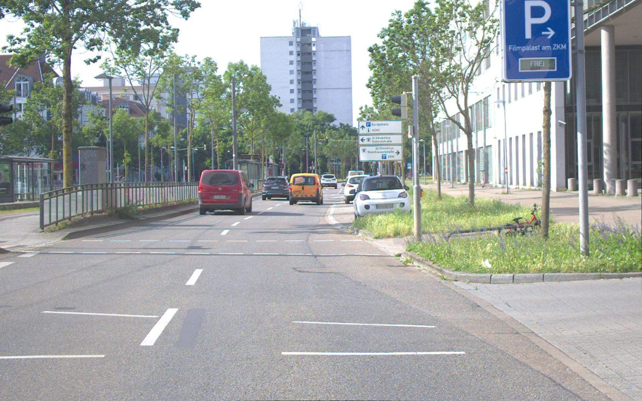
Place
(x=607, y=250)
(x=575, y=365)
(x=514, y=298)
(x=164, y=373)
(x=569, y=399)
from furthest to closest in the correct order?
1. (x=607, y=250)
2. (x=514, y=298)
3. (x=575, y=365)
4. (x=164, y=373)
5. (x=569, y=399)

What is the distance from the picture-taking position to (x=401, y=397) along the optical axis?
26.4 ft

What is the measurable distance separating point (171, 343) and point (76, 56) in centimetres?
2276

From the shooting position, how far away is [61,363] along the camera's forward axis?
9.42 meters

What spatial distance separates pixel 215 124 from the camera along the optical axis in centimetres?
7414

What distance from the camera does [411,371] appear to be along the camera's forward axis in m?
9.16

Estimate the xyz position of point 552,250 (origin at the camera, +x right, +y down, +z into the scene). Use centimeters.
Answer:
(386, 88, 1890)

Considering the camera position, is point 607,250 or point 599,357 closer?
point 599,357

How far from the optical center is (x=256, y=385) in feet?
27.7

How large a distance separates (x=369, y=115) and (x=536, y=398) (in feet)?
215

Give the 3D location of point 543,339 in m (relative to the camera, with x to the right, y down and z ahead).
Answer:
(2.17, 1.38, 11.11)

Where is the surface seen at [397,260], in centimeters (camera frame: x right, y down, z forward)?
(148, 120, 2164)

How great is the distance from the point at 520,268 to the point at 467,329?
5362 mm

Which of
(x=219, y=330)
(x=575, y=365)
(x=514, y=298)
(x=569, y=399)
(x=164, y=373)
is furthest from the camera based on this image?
(x=514, y=298)

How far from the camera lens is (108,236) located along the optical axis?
29.2 meters

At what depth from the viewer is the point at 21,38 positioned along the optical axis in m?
31.2

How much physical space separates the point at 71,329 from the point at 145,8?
27.2 m

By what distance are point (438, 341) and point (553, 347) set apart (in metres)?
1.06

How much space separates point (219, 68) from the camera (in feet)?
192

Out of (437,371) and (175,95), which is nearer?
(437,371)

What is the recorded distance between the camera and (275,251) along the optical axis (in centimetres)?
2385

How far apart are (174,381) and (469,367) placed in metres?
2.39

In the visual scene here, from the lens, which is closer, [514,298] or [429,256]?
[514,298]
